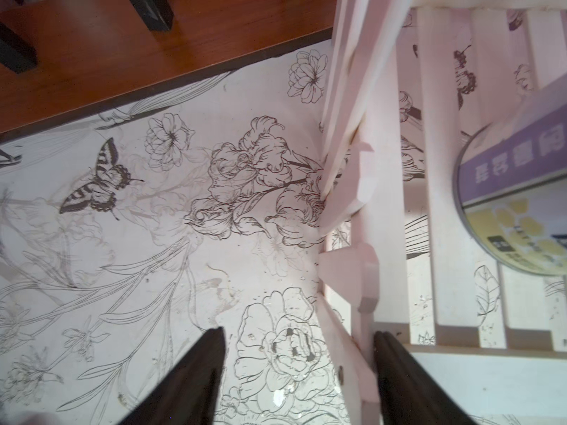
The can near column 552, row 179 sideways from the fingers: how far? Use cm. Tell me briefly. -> 7.7 cm right.
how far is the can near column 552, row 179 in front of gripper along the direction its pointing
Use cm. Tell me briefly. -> Around 0.6 cm to go.
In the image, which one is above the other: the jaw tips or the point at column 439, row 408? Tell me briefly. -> In the image, the jaw tips are above the point at column 439, row 408.
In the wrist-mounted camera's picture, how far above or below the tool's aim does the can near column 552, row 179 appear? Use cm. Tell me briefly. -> The can near column 552, row 179 is 6.3 cm up.
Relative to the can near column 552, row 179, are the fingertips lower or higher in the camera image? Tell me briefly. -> The fingertips are lower in the camera image.
